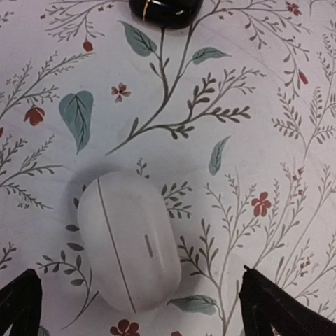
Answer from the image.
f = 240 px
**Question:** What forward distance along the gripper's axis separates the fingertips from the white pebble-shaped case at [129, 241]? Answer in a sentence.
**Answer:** Depth-wise, along the approach, the white pebble-shaped case at [129, 241] lies in front of the fingers by 1.0 cm.

